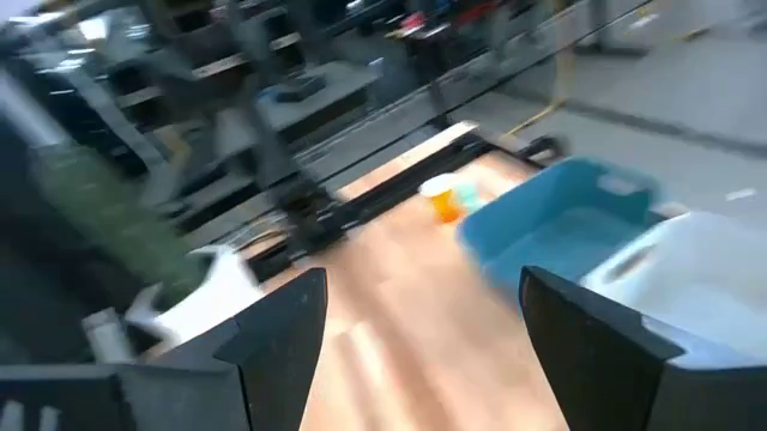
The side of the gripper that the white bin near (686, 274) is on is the right.
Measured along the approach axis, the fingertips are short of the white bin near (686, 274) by 25.1 cm.
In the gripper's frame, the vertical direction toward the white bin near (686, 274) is down.
